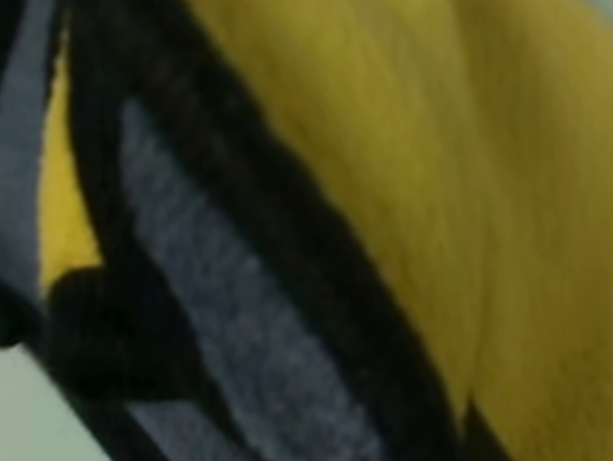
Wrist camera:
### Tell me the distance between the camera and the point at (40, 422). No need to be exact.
26 cm

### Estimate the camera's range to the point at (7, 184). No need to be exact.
26 cm

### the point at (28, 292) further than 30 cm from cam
no

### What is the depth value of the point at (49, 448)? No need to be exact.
26 cm

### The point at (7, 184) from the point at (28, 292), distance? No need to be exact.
3 cm

